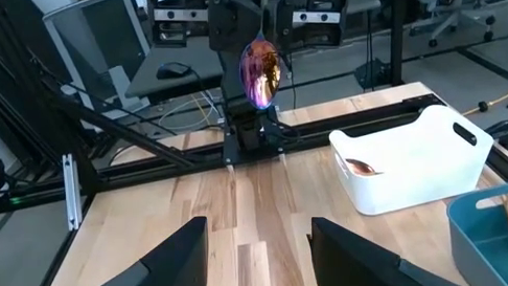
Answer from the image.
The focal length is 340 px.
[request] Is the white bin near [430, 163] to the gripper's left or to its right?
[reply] right
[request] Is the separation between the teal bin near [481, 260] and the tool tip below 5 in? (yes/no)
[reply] no
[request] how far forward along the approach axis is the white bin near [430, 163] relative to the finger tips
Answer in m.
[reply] about 0.335 m
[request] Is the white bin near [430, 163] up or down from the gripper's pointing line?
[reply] down
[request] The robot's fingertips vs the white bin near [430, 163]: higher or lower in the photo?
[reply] lower
